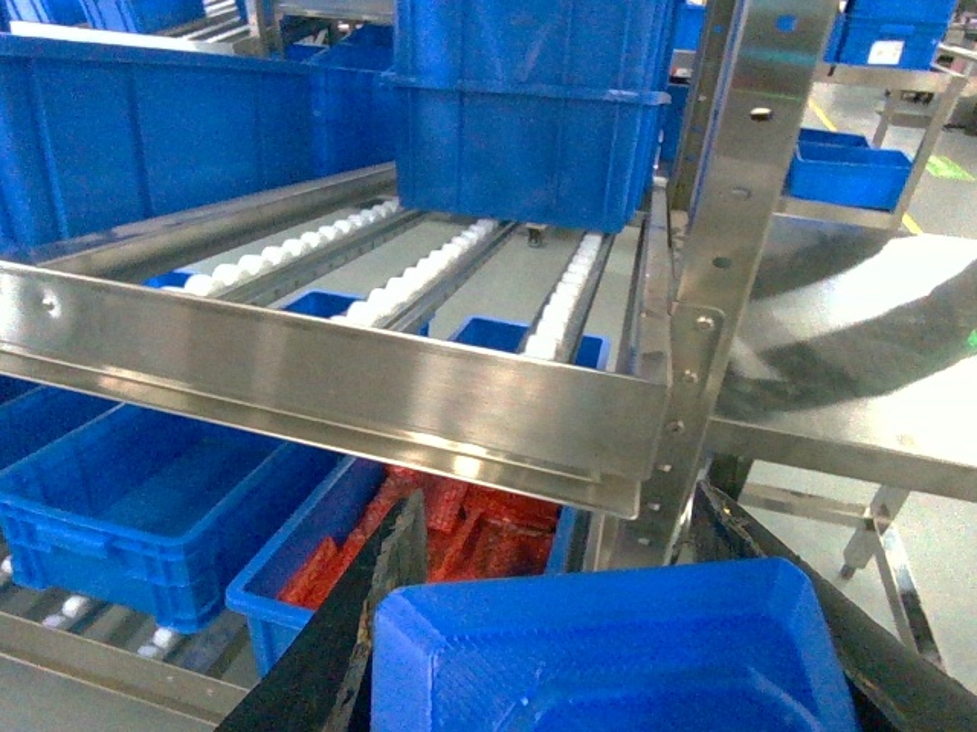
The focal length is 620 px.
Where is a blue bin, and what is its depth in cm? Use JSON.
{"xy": [530, 98], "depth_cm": 74.9}
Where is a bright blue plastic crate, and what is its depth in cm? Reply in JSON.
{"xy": [718, 647], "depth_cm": 6.7}
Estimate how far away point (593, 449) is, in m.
0.383
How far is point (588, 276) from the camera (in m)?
0.645
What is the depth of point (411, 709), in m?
0.068
